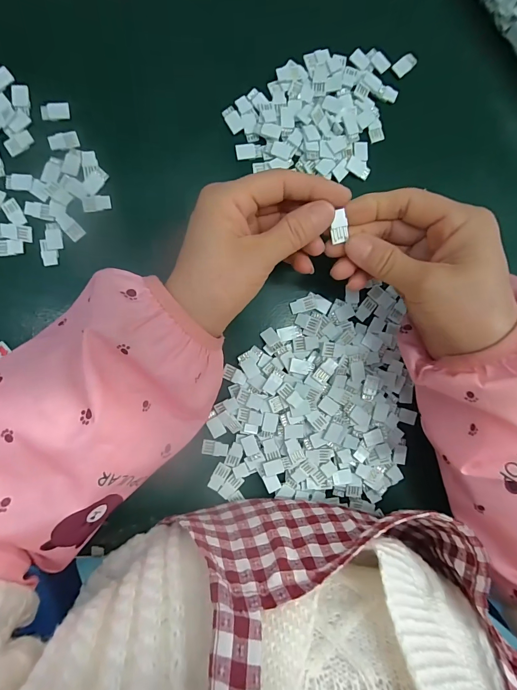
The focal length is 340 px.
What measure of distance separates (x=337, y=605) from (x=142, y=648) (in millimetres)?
111

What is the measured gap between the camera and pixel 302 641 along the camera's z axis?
0.577ft

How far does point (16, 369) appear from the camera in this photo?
0.639ft

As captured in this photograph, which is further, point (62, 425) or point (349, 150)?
point (349, 150)

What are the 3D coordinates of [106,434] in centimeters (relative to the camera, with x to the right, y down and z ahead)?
(-8.5, 5.0, 19.0)

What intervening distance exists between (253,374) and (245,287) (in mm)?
87

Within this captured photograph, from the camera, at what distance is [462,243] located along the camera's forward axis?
0.638 feet

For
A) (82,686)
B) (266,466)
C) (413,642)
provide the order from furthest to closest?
(266,466)
(413,642)
(82,686)

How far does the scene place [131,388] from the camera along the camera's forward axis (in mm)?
207

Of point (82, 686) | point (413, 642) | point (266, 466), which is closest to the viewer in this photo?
point (82, 686)

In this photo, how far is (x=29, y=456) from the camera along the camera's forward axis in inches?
7.27

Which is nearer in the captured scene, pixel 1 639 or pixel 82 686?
pixel 82 686

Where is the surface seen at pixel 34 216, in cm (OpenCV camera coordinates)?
(-17.1, -9.8, 26.1)

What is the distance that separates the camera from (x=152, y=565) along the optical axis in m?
0.20

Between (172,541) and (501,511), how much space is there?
0.692 feet

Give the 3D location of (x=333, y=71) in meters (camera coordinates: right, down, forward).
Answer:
(0.062, -0.223, 0.280)

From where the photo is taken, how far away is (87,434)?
7.24 inches

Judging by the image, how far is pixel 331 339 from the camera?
0.28 metres

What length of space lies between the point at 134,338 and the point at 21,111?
0.22 meters

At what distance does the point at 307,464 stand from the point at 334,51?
0.34 metres

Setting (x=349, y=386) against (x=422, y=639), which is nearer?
(x=422, y=639)

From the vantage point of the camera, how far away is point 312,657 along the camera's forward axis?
0.17 metres

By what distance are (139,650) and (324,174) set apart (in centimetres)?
32.3
